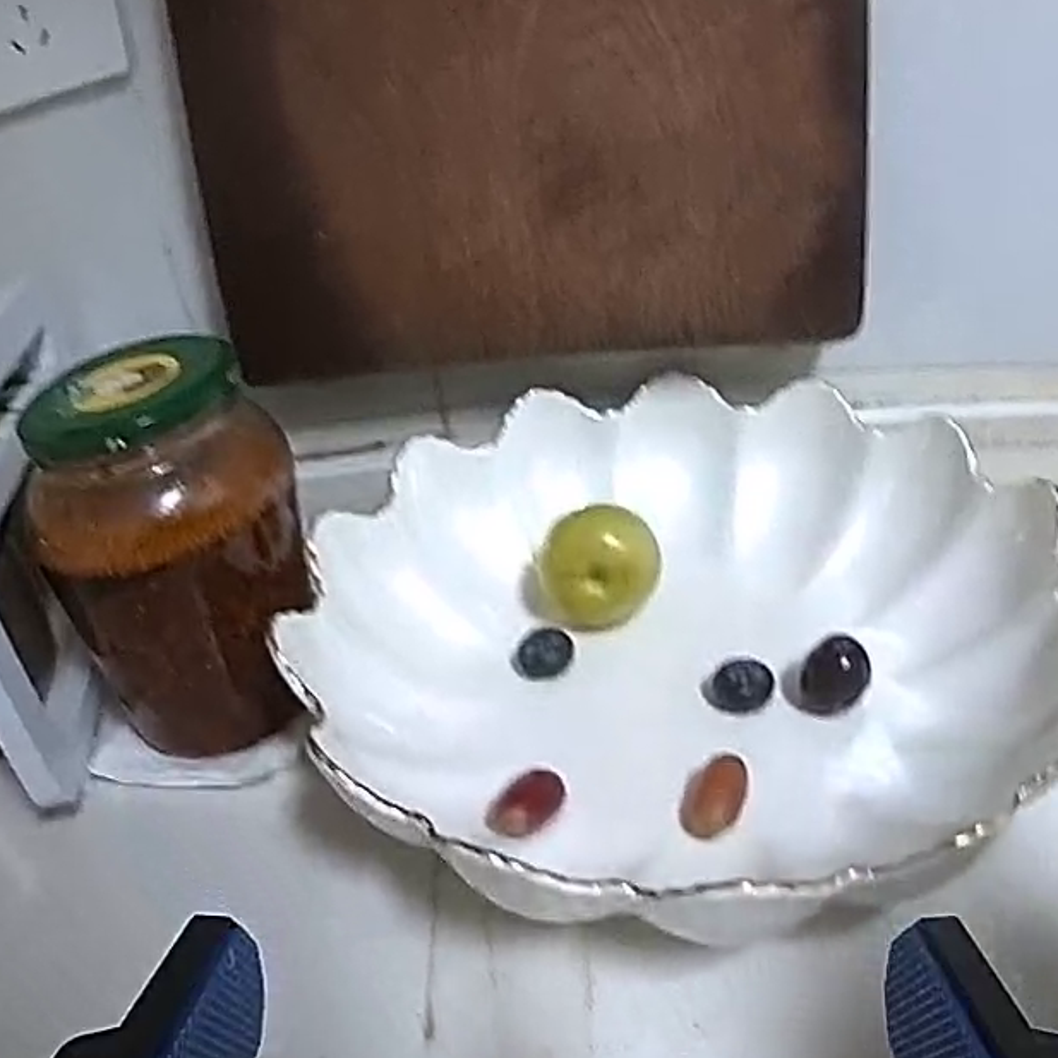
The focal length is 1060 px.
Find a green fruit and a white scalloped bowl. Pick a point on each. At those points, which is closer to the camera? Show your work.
Green fruit: pixel (599, 570), depth ≈ 39.8 cm
White scalloped bowl: pixel (799, 523), depth ≈ 44.6 cm
Compare the depths: 39.8 < 44.6
Closer: green fruit
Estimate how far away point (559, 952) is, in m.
0.316
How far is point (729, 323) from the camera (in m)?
0.417
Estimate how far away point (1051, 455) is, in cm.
48.2
